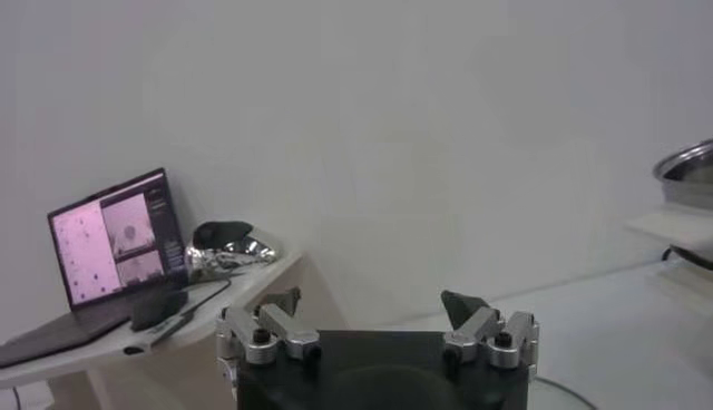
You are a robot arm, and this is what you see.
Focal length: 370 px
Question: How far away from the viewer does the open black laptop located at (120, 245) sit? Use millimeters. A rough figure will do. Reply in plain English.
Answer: The open black laptop located at (120, 245) sits 836 mm from the camera.

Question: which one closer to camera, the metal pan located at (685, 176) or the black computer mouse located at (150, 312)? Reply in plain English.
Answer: Looking at the metal pan located at (685, 176) and the black computer mouse located at (150, 312), what sits nearer the lens is the metal pan.

